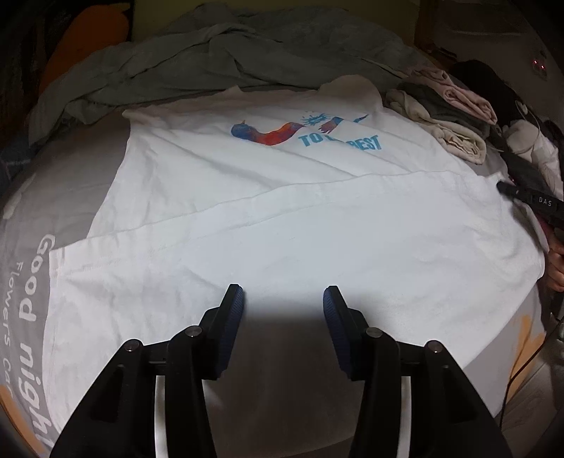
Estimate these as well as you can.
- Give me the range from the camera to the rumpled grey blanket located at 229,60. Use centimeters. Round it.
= 36
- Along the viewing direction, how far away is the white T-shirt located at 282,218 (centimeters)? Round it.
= 15
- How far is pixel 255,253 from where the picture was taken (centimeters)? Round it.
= 13
